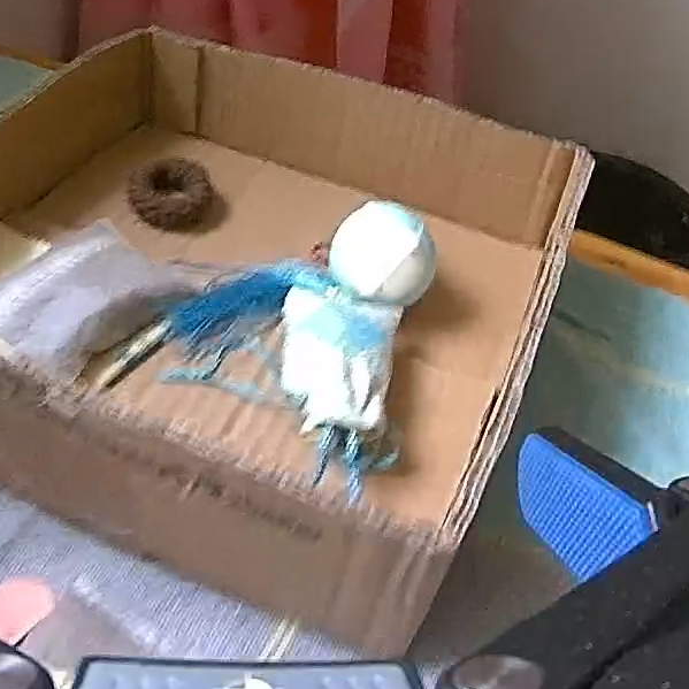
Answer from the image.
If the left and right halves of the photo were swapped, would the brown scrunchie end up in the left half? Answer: no
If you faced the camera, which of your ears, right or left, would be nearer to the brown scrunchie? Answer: right
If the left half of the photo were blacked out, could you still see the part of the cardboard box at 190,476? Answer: no
